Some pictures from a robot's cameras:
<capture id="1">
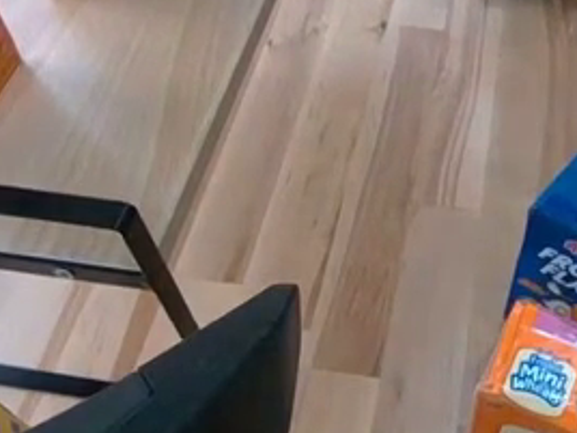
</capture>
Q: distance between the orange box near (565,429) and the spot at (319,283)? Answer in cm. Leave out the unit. 20.5
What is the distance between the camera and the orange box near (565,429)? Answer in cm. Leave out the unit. 23.1
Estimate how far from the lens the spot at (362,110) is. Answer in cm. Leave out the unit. 49.4
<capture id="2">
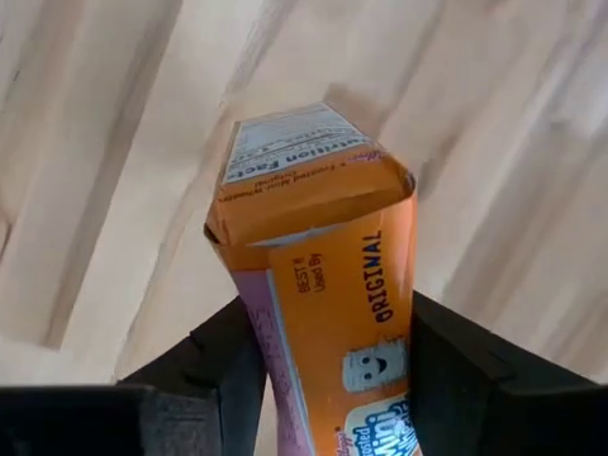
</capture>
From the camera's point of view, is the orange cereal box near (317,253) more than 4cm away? yes
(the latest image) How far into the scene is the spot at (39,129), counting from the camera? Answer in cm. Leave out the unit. 21.5
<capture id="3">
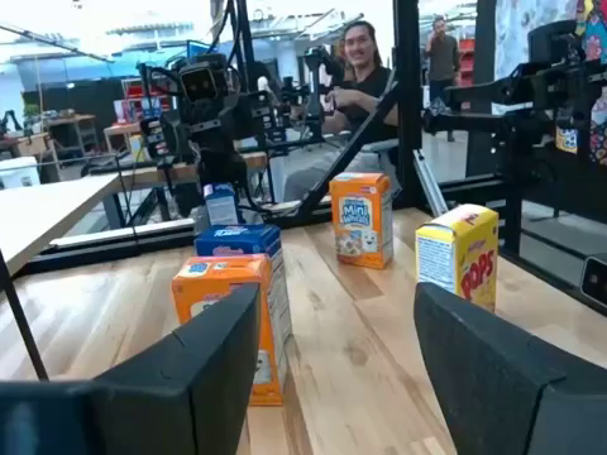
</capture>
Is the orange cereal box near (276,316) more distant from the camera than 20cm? yes
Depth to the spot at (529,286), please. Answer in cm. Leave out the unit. 47.7
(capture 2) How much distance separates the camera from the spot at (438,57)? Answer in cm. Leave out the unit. 24.1
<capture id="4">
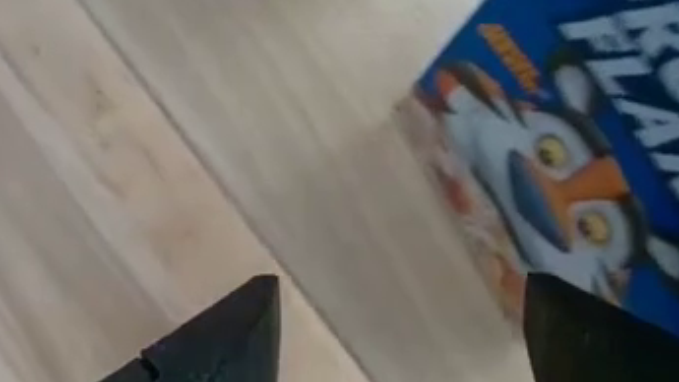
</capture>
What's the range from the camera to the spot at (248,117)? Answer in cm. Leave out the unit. 16.3
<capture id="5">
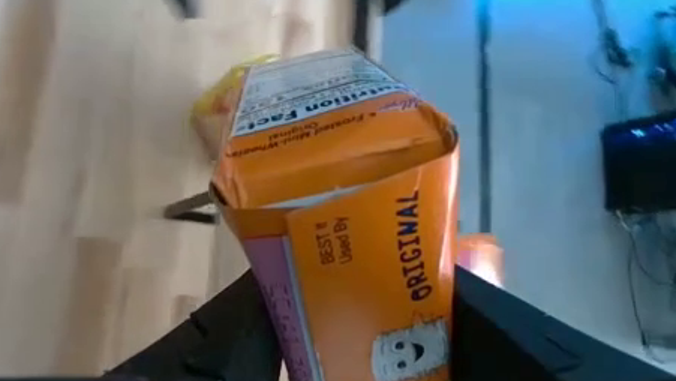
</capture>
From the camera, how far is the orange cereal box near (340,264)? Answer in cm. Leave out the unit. 7.3
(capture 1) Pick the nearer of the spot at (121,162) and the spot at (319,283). spot at (121,162)
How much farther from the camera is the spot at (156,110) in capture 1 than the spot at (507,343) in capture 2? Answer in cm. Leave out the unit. 23.9
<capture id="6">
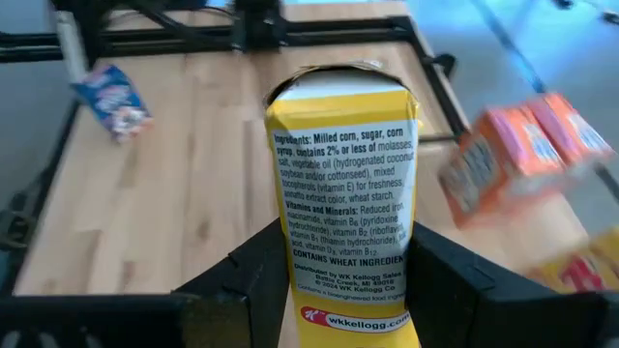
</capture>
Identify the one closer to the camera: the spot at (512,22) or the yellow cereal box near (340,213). yellow cereal box near (340,213)
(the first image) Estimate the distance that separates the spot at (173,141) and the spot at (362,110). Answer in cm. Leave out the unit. 22.5
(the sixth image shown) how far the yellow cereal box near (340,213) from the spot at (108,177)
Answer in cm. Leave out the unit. 58.2
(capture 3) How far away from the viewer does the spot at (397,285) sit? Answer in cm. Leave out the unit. 51.8
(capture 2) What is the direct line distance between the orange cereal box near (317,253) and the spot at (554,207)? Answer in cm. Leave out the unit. 27.1
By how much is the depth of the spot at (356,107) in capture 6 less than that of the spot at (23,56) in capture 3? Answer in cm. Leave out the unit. 351.7
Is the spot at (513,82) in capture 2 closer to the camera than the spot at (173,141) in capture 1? yes
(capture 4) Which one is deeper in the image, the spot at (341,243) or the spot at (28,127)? spot at (28,127)
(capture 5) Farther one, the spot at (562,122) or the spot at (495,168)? spot at (562,122)
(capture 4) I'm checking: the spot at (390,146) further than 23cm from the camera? no
